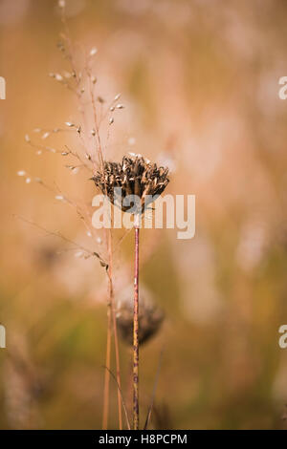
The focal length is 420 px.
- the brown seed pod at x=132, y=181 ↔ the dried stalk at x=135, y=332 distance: 6 centimeters
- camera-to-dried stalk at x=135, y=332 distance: 16 centimeters
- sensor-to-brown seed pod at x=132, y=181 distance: 17 centimeters
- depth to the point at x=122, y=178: 17 centimeters
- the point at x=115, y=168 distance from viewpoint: 17 centimeters
